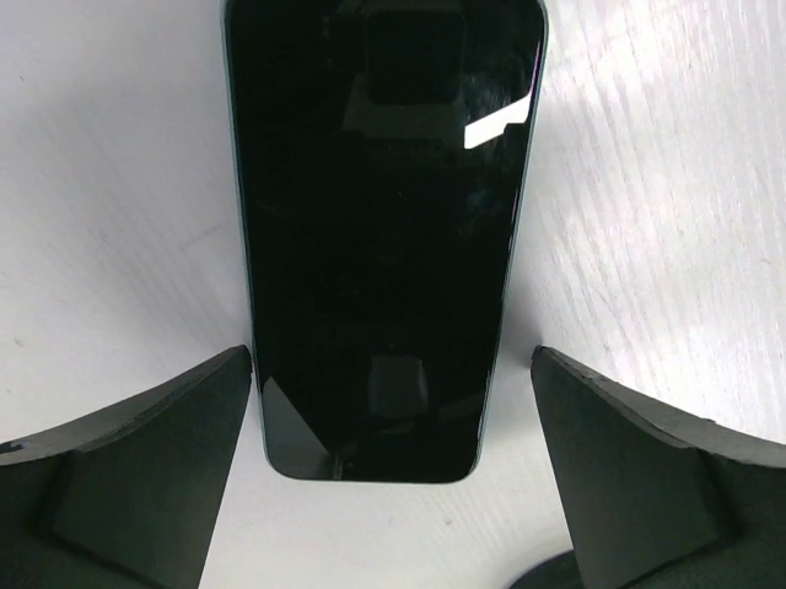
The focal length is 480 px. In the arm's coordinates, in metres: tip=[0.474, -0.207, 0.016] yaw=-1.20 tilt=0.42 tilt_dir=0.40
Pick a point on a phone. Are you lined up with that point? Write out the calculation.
Phone: at (383, 113)
Going straight down, the gripper lands at: (390, 357)
Gap right in the image ≈ 0.000 m
Gap up in the image ≈ 0.071 m
Image right, in the arm's axes = (cos(yaw), sin(yaw)) = (cos(-1.20), sin(-1.20)) = (0.362, -0.932)
Image up, in the arm's axes = (-sin(yaw), cos(yaw)) = (0.932, 0.362)
Move = gap right × image right + gap up × image up = 0.000 × (0.362, -0.932) + 0.071 × (0.932, 0.362) = (0.066, 0.026) m
New position = tip + move = (0.474, -0.207) + (0.066, 0.026) = (0.540, -0.181) m
Length of the move = √(0.066² + 0.026²) = 0.071 m
Lined up (within 0.02 m)? 0.071 ≥ 0.02, so no
